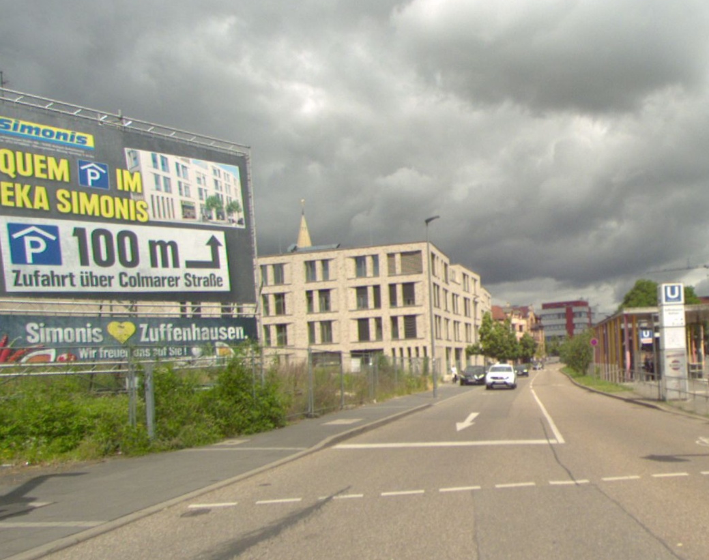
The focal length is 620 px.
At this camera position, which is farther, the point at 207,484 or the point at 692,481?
the point at 207,484

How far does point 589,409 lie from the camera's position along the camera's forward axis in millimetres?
19111

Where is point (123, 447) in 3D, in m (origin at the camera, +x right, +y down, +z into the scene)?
(-3.85, 3.03, 12.31)

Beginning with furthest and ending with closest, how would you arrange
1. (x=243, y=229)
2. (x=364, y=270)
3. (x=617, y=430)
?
(x=364, y=270), (x=243, y=229), (x=617, y=430)

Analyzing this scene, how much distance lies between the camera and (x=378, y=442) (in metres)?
13.6

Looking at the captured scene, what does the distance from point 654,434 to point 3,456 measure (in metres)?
12.2

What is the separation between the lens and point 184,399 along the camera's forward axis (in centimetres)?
1685

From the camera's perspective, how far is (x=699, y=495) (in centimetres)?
637

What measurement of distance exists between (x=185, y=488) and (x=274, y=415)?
19.5 feet

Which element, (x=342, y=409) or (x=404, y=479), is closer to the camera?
(x=404, y=479)

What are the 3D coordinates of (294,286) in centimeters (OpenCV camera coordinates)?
(-562, 94, 7324)

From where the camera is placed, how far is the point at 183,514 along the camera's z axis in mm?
7778

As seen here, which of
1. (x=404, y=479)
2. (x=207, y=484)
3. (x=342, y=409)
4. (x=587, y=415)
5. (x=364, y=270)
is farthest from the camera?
(x=364, y=270)

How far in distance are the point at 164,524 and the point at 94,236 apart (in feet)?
33.6

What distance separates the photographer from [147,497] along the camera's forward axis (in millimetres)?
9009

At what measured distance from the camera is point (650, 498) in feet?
21.2

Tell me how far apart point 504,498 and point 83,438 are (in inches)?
333

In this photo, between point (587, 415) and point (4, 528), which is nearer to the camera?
point (4, 528)

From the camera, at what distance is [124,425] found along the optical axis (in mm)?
12867

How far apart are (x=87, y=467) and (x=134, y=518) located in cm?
467

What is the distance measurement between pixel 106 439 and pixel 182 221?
21.7ft

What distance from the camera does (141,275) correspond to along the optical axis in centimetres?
1686

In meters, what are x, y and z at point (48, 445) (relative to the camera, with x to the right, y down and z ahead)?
(-5.17, 3.05, 12.81)
